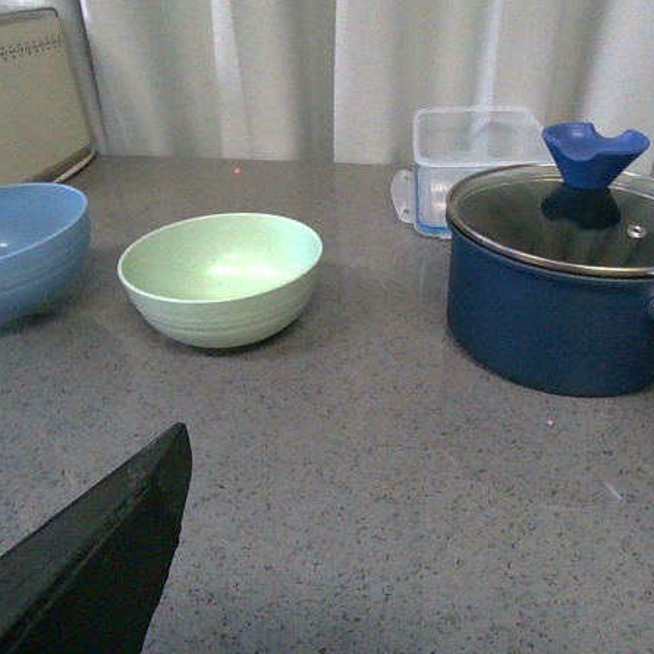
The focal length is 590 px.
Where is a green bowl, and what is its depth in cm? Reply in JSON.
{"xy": [219, 280], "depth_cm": 44.1}
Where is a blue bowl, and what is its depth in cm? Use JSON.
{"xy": [13, 261], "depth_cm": 35.1}
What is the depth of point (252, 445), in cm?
31.4
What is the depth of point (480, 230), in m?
0.33
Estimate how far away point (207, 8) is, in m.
0.67
